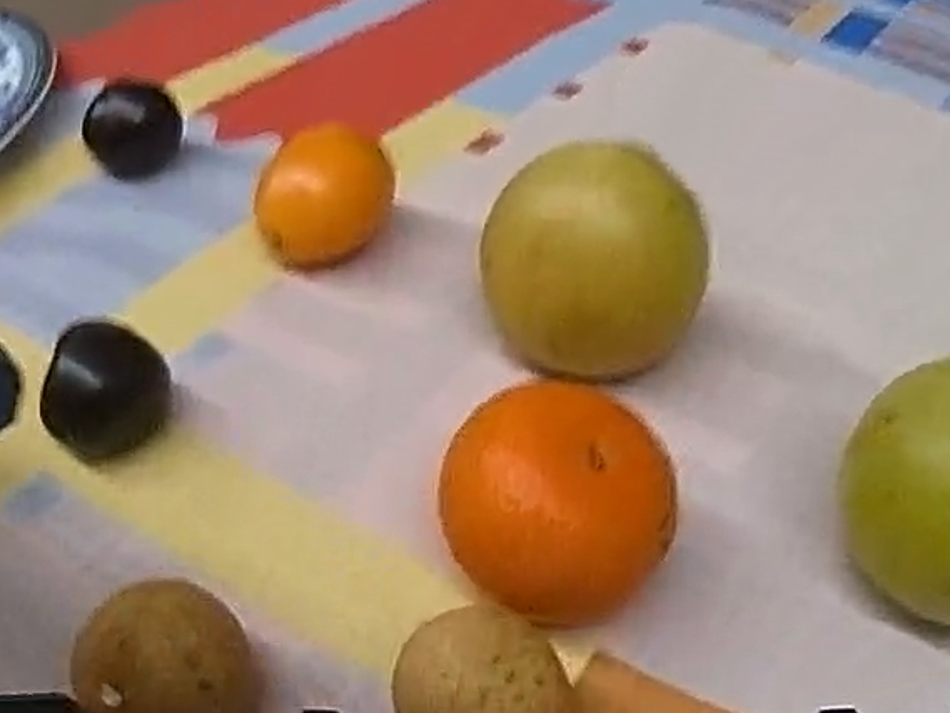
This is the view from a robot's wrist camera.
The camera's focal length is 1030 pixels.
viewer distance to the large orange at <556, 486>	16 centimetres
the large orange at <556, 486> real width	4 centimetres
